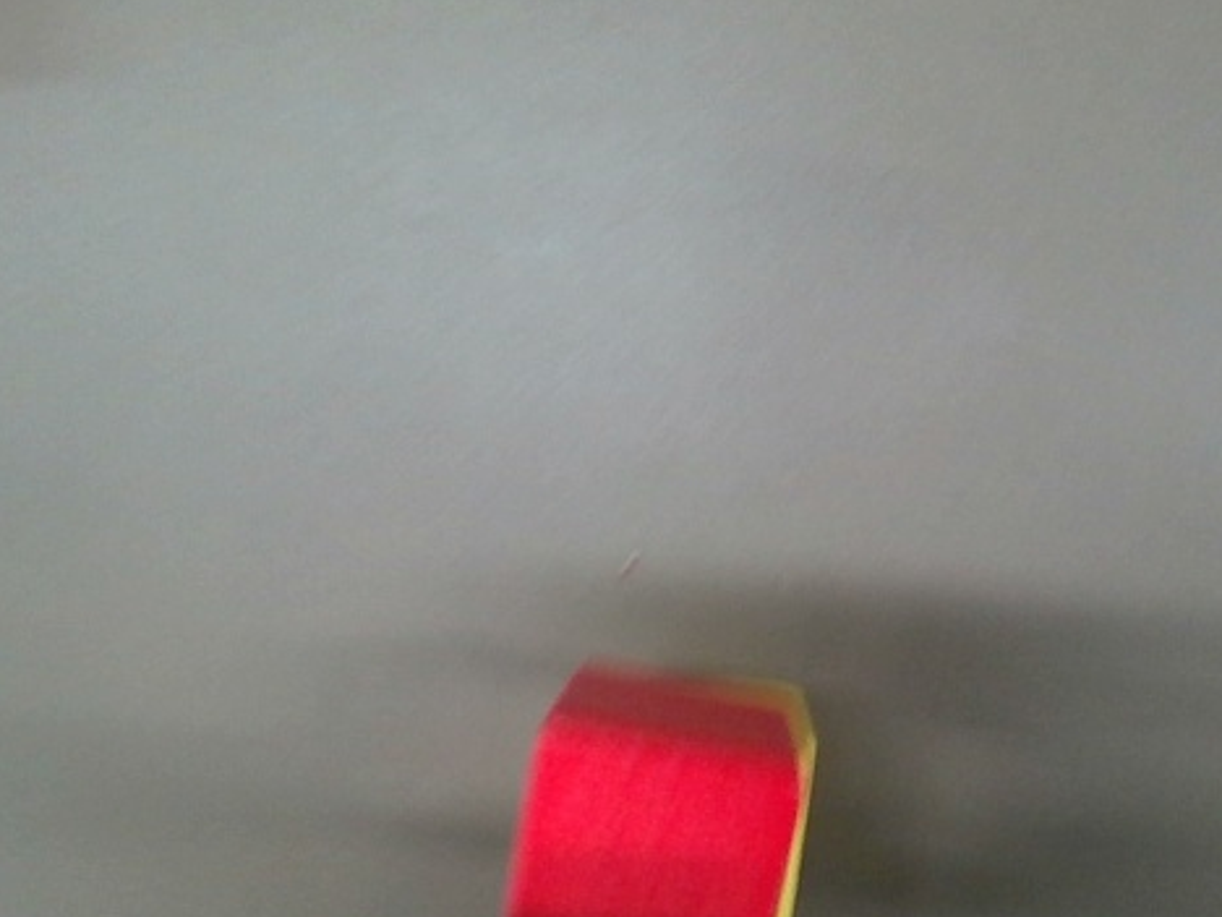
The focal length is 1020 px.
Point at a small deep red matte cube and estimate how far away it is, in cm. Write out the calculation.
Position in the image: (667, 803)
Endpoints: (523, 814), (794, 859)
Size in pixels = sqrt((794 - 523)^2 + (859 - 814)^2) = 275 px
Physical size ≈ 5.2 cm
Distance from the camera = focal length * physical size / size in pixels = 1020 * 5.2 / 275 = 19.3 cm
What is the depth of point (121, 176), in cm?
26.5
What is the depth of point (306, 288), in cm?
26.8
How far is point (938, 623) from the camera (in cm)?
27.8
